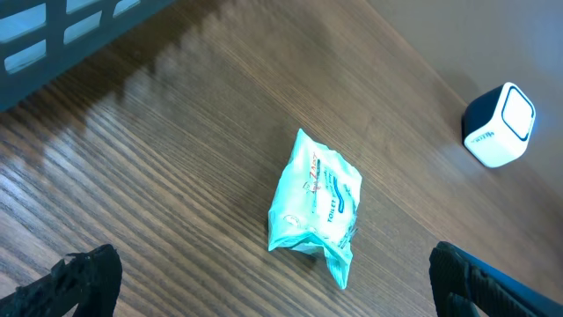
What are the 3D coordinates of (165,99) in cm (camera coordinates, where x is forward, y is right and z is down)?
(22.2, -9.1, -4.6)

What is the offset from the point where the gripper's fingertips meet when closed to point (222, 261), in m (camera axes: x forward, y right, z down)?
(0.100, -0.040, 0.036)

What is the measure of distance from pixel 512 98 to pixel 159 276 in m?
0.582

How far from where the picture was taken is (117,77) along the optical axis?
208 mm

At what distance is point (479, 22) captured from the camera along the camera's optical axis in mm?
498

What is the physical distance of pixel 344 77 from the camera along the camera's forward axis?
0.377 meters

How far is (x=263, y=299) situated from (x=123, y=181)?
0.123 meters

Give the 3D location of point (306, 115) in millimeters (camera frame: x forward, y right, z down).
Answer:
(303, 26, -46)

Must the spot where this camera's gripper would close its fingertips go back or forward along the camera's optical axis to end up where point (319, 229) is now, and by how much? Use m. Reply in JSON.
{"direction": "forward", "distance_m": 0.112}

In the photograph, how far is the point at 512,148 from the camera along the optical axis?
0.465 m

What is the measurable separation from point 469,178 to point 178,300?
18.30 inches

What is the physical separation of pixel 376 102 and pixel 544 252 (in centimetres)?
41.9

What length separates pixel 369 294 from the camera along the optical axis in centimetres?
25.0

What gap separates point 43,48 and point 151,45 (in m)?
0.101

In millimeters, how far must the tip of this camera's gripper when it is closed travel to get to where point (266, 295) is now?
124

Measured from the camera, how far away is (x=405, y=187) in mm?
348

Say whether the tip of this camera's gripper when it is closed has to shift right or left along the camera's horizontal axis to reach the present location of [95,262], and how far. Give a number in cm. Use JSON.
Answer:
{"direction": "left", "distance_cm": 5.0}

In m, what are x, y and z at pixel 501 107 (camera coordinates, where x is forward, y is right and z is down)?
(0.465, 0.361, -0.085)

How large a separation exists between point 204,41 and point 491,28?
0.512m

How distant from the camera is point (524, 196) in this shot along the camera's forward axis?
0.551 metres

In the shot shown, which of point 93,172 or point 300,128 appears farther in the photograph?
point 300,128

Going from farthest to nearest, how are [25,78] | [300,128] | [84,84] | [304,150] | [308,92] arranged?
[308,92]
[300,128]
[304,150]
[84,84]
[25,78]

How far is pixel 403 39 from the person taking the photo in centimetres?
55.2

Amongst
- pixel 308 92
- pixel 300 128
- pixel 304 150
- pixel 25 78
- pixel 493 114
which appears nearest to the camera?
pixel 25 78

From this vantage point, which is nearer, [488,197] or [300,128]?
[300,128]

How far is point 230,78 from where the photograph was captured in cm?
26.7

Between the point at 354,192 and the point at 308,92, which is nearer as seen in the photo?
the point at 354,192
